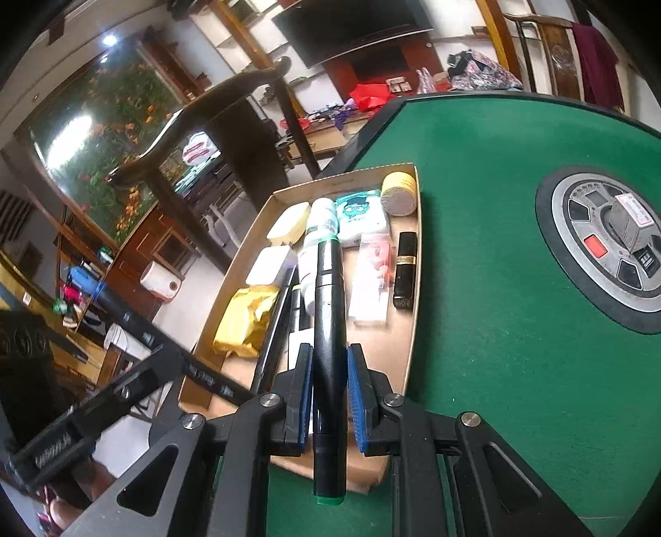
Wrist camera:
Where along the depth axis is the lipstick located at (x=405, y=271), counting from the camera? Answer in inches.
The image puts the lipstick located at (x=405, y=271) at a depth of 7.9 in.
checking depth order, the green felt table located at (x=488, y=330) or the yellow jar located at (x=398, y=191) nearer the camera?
Weighing the green felt table located at (x=488, y=330) against the yellow jar located at (x=398, y=191) for camera distance, the nearer is the green felt table.
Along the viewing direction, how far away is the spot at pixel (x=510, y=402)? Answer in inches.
The camera depth at the spot at pixel (x=510, y=402) is 4.8 in.
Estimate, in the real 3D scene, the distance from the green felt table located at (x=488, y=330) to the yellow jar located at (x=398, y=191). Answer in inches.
The real-world distance between the green felt table located at (x=488, y=330) and the yellow jar located at (x=398, y=191) is approximately 6.2 in.
